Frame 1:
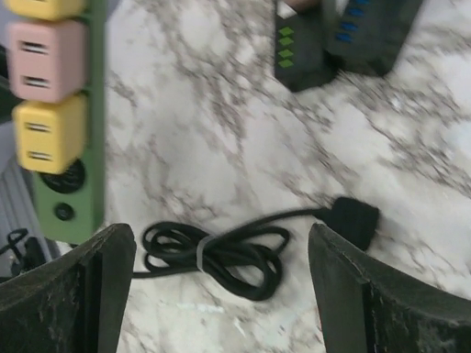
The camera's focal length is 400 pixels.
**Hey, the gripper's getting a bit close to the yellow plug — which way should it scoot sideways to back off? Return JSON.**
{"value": "right"}

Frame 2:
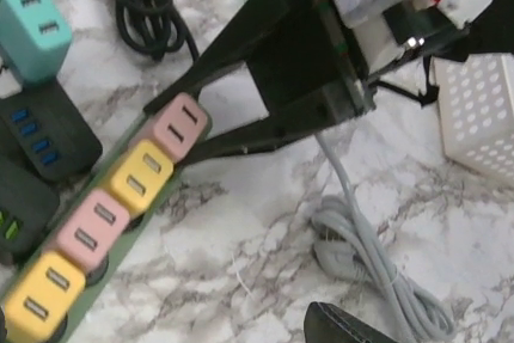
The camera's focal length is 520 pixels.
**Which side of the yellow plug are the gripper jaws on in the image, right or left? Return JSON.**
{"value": "right"}

